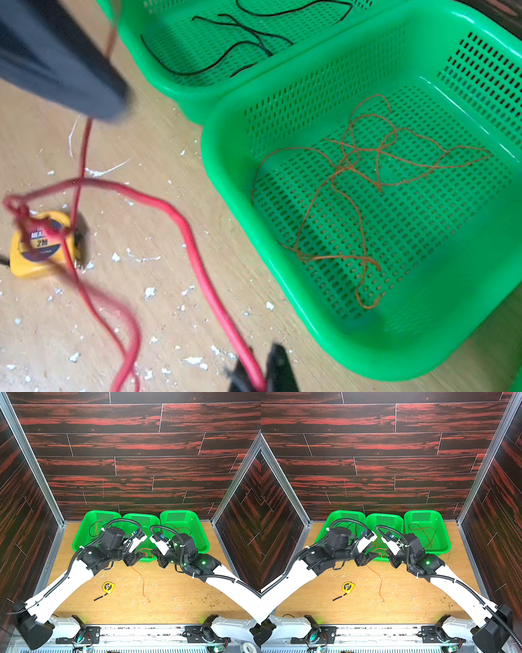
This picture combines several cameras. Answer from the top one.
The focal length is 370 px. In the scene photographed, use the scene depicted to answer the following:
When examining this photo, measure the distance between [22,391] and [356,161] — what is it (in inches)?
15.11

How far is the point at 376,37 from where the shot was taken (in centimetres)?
40.9

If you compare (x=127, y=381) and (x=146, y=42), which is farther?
(x=146, y=42)

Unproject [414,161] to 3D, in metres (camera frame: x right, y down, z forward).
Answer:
(0.182, -0.039, 0.432)

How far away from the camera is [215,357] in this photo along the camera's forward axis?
1.136ft

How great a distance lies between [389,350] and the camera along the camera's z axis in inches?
10.45

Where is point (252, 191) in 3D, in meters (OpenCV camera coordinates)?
(-0.009, -0.006, 0.410)

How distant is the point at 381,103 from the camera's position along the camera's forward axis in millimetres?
469

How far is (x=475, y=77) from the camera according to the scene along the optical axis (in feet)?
1.437

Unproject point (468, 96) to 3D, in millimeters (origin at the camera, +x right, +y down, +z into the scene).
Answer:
(262, -120, 454)

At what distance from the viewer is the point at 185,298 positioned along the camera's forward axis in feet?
1.202

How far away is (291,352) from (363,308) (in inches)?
3.05

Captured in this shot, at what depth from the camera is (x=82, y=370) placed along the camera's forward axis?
33.8 centimetres

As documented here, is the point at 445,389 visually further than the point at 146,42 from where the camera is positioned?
No

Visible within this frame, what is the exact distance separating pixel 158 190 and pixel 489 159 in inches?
15.39

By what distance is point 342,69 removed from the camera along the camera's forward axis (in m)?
0.410

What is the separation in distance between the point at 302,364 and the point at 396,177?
21.5cm

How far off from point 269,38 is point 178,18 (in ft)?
0.458

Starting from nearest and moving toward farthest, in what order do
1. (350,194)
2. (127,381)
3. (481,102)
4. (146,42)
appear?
(127,381) < (350,194) < (481,102) < (146,42)

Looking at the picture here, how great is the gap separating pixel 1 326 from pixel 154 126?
0.793 ft

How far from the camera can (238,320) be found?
14.18 inches

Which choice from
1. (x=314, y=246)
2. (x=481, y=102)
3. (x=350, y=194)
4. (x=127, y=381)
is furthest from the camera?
(x=481, y=102)
